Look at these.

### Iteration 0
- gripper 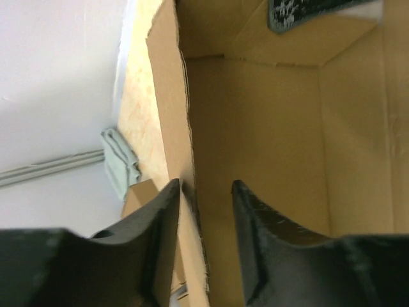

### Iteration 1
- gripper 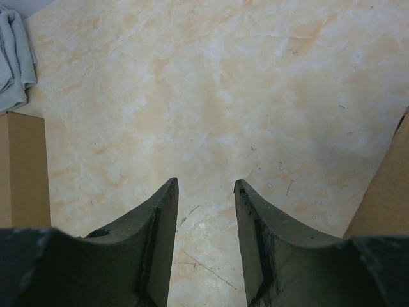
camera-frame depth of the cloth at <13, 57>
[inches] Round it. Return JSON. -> {"result_in": 18}
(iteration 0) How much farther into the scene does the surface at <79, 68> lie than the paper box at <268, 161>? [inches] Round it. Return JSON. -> {"result_in": 15}
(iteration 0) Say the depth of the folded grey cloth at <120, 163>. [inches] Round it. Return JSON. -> {"result_in": 28}
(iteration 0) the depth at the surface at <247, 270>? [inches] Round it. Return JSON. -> {"result_in": 4}
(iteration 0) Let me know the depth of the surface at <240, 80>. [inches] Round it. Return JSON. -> {"result_in": 8}
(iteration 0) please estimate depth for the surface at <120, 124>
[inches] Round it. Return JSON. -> {"result_in": 29}
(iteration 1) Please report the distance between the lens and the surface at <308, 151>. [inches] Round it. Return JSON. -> {"result_in": 11}
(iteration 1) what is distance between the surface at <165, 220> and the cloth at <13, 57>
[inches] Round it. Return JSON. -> {"result_in": 20}
